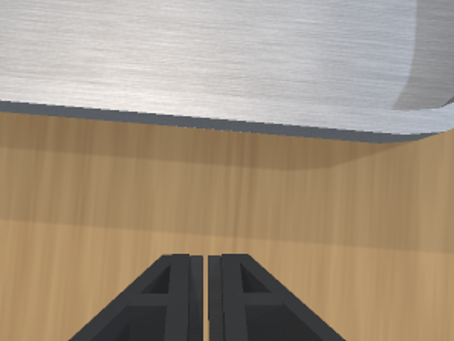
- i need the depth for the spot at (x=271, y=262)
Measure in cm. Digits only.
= 19.8
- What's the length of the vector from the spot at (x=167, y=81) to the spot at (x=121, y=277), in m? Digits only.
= 0.048
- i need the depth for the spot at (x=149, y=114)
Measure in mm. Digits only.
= 179
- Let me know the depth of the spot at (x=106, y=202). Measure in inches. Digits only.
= 7.7
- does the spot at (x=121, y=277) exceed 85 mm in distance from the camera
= yes
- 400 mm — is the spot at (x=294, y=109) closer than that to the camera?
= yes
